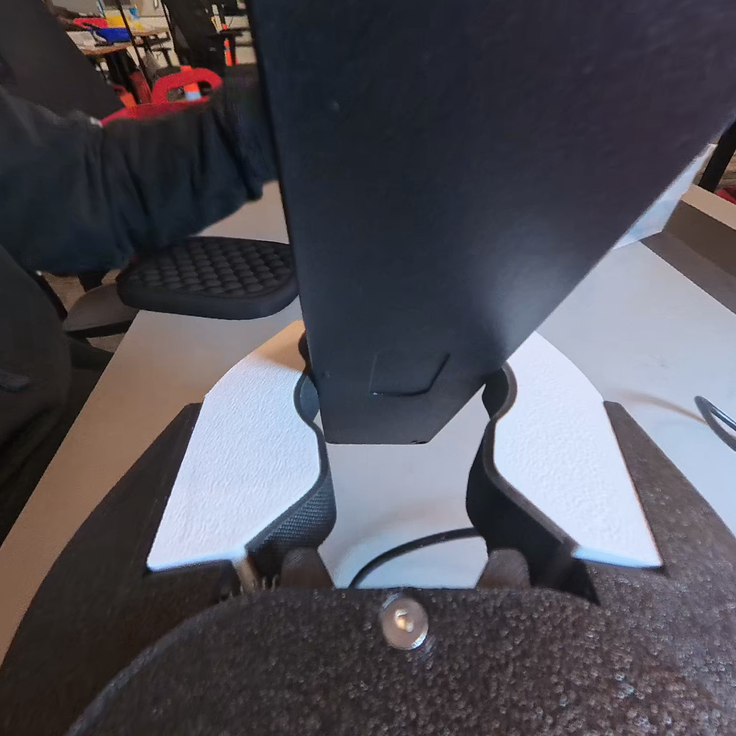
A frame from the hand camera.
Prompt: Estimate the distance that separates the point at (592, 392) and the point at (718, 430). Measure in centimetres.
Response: 24.7 cm

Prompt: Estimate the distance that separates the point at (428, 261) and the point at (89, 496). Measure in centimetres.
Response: 27.9 cm

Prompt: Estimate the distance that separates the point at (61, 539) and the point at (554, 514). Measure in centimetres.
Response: 27.4 cm

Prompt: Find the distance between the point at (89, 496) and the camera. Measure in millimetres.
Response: 259 mm

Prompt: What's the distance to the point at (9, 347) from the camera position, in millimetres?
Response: 290 mm

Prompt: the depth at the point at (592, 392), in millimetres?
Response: 89 mm

